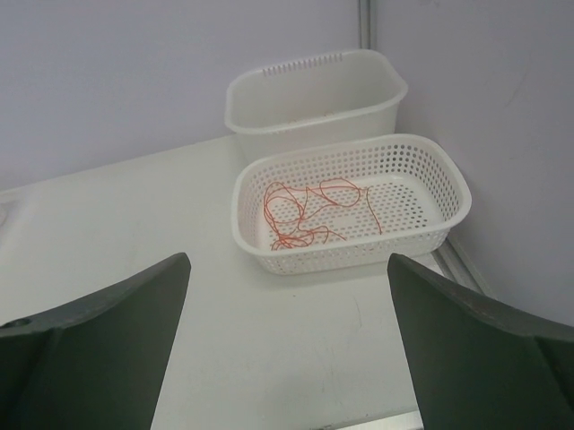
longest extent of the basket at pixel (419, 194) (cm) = 35.4
